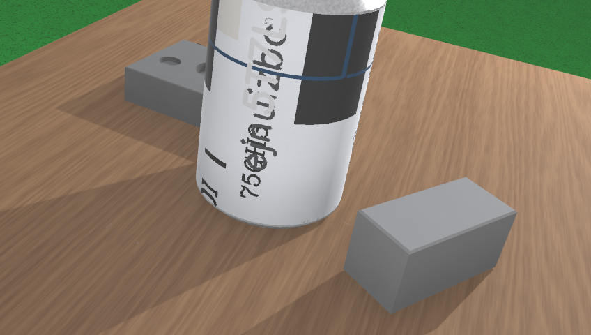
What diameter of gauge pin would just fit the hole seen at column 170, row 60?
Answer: 13 millimetres.
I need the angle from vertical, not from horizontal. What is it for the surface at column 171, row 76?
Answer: 90°.
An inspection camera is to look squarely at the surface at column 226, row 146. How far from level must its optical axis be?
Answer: 0°.
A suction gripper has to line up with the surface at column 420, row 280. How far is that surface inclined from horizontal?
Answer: 90°.
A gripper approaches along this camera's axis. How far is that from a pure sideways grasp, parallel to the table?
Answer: 31°.
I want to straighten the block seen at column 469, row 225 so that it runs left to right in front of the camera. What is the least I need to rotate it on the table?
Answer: 36°.
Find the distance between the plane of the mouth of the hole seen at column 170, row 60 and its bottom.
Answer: 3 millimetres.
